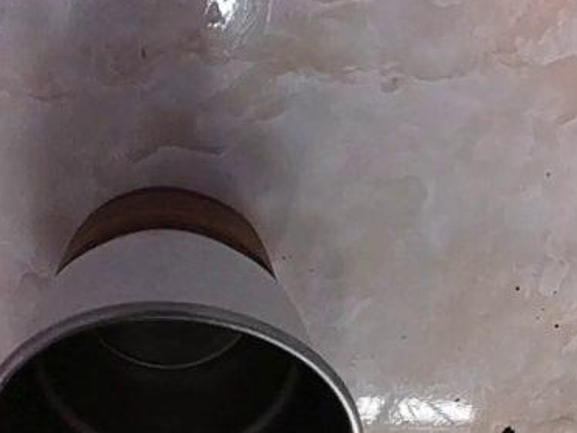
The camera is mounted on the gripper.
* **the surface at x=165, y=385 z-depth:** 0.174 m
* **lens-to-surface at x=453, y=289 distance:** 0.197 m
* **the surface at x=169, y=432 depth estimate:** 0.154 m
